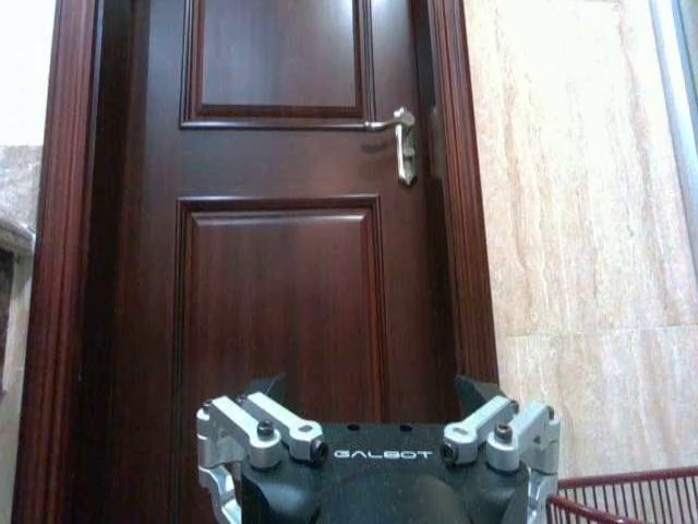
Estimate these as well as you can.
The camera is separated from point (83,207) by 63.5 centimeters.
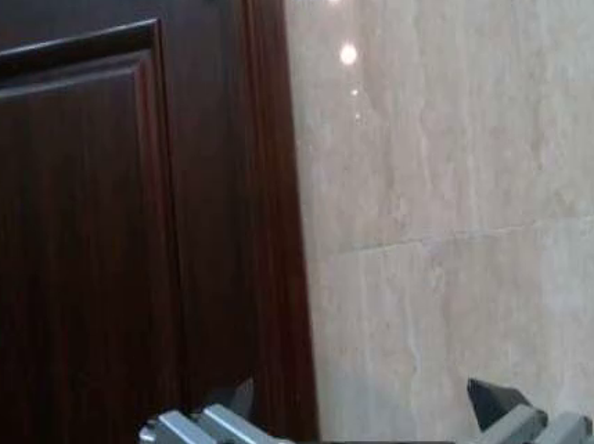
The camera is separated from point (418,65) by 47.3 centimeters.
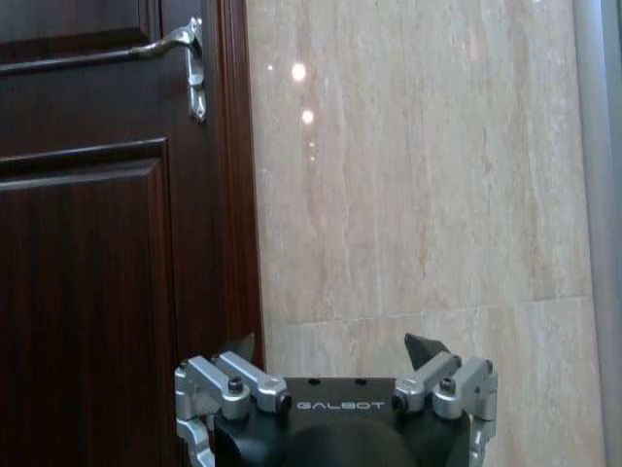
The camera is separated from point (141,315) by 60.2 centimeters.
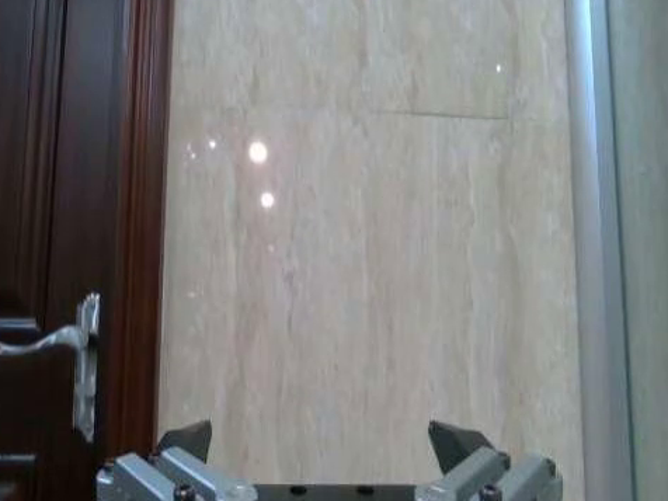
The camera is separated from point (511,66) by 60.9 centimeters.
